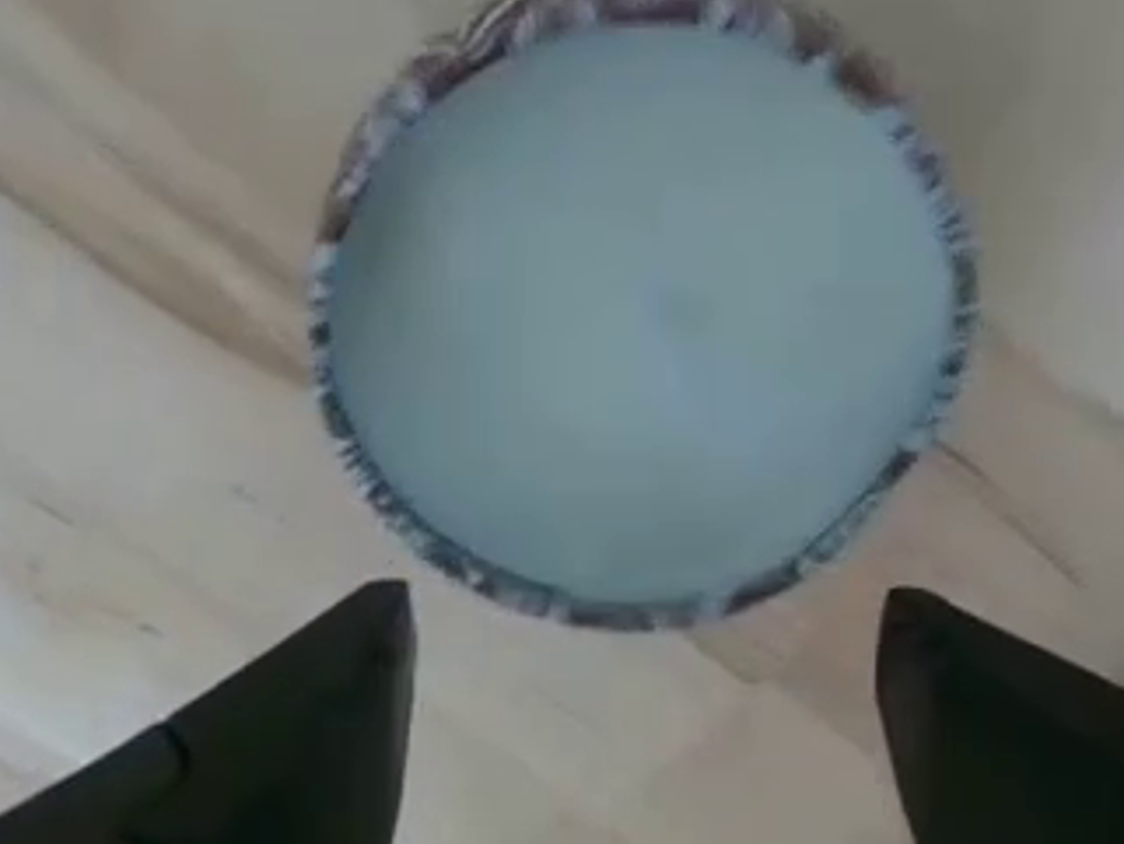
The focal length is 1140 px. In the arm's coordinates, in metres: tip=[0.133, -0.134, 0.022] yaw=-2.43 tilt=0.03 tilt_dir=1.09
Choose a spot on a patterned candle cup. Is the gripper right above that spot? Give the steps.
Patterned candle cup: pixel (639, 302)
Where the gripper would land: (643, 588)
Error right in the image ≈ -0.001 m
Error up in the image ≈ 0.029 m
Image right, in the arm's axes = (cos(yaw), sin(yaw)) = (cos(-2.43), sin(-2.43)) = (-0.757, -0.653)
Image up, in the arm's axes = (-sin(yaw), cos(yaw)) = (0.653, -0.757)
Move = error right × image right + error up × image up = -0.001 × (-0.757, -0.653) + 0.029 × (0.653, -0.757) = (0.020, -0.021) m
New position = tip + move = (0.133, -0.134) + (0.020, -0.021) = (0.153, -0.155) m
Length of the move = √(0.020² + (-0.021)²) = 0.029 m
Lined up (within 0.02 m)? 0.029 ≥ 0.02, so no
